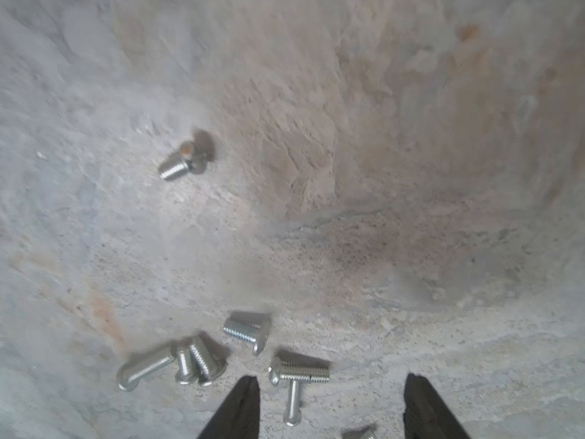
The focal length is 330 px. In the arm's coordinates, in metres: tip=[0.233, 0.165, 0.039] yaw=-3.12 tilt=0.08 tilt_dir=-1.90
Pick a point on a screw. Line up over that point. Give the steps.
Screw: at (132, 372)
Where the gripper would land: (331, 316)
Error right in the picture ~ -0.076 m
Error up in the picture ~ -0.020 m
Picture right, in the arm's axes = (cos(yaw), sin(yaw)) = (cos(-3.12), sin(-3.12)) = (-1.000, -0.022)
Picture up, in the arm's axes = (-sin(yaw), cos(yaw)) = (0.022, -1.000)
Move = error right * picture right + error up * picture up = -0.076 * (-1.000, -0.022) + (-0.020) * (0.022, -1.000) = (0.076, 0.022) m
New position = tip + move = (0.233, 0.165) + (0.076, 0.022) = (0.309, 0.187) m
Length of the move = sqrt(0.076**2 + 0.022**2) = 0.079 m
Lined up before moving (within 0.02 m)? 0.079 >= 0.02, so no
